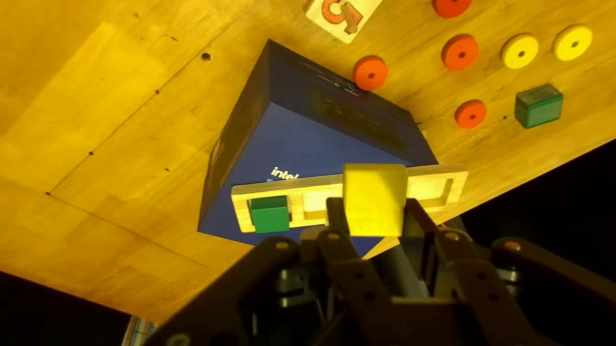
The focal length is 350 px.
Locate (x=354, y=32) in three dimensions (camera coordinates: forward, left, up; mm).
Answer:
(349, -44, 141)

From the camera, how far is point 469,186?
1.758ft

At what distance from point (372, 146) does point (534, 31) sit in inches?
9.30

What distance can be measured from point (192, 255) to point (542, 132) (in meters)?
0.555

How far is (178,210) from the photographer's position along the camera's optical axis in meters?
0.513

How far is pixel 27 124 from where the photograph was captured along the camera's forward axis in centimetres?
39.4

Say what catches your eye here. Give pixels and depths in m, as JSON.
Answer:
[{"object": "small green block", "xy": [271, 215], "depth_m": 0.314}, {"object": "small yellow square block", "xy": [375, 199], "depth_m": 0.161}]

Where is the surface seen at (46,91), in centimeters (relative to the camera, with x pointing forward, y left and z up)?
(36.9, 27.5, 8.8)

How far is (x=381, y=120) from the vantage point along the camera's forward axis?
1.189 feet

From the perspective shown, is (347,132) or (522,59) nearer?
(347,132)

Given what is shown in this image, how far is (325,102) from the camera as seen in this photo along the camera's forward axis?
31.9 cm

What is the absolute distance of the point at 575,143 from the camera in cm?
49.5

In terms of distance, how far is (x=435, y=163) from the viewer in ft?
1.161

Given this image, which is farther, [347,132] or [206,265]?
[206,265]

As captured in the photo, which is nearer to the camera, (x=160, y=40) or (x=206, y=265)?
(x=160, y=40)

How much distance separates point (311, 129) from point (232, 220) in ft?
0.433

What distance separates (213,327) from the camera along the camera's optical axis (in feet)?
0.278

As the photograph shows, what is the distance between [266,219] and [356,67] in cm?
19.0
